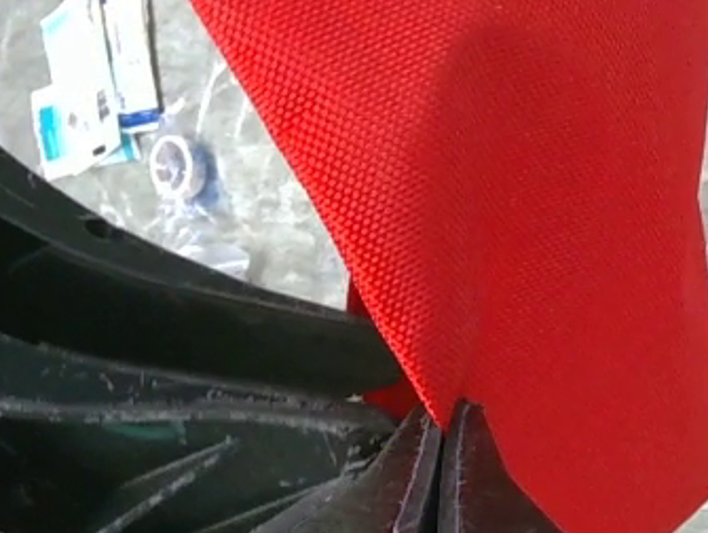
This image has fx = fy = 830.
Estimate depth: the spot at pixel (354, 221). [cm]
The depth is 11.7 cm.
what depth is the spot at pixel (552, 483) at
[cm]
That's 17.6 cm.
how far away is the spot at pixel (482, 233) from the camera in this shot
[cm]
Roughly 14.0 cm from the viewpoint.
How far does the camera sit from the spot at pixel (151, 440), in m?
Maybe 0.184 m.
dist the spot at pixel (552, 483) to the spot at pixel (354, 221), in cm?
I get 9.1 cm.
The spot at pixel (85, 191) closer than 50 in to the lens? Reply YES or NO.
YES
